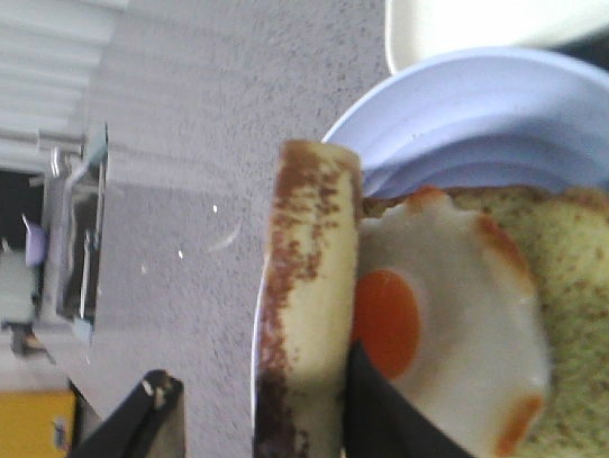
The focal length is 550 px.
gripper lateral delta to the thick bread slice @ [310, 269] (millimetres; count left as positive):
-9
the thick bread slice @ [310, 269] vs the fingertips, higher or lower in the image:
higher
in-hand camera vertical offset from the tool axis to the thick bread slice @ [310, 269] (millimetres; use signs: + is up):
+30
